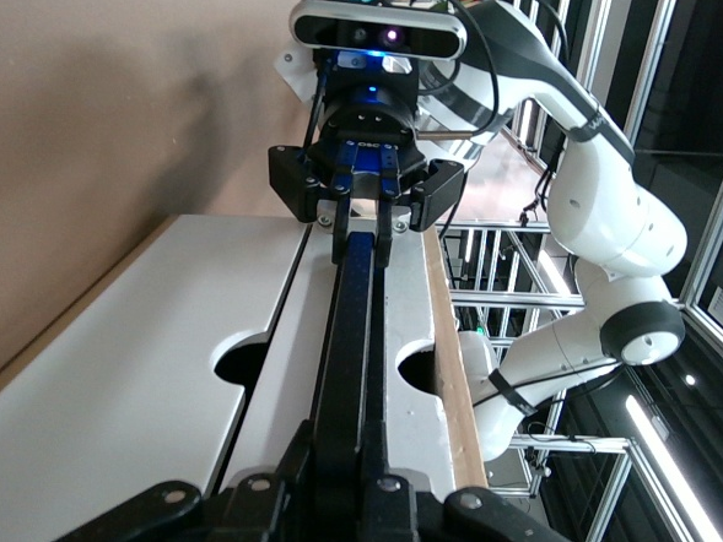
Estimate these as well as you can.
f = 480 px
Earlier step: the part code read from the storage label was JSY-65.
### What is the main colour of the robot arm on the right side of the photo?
The robot arm is mainly white.

### what is distance of point 73,136 to the camera
Tell me briefly.
26.7 centimeters from the camera.

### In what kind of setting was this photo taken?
A robotics lab or workshop

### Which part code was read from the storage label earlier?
The part code read from the label was JSY-65.

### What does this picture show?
A robot arm with a black gripper and a camera is in front of flat panels with curved cutouts, with a metal frame in the background.

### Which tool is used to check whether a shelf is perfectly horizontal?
A spirit level

### whats closer to the camera the notch at 420,370 or point 642,357
Tell me briefly.
Going with the notch at 420,370.

### What's the camera depth reading for point 343,310? Tell me briefly.
I'd say 19.8 centimeters.

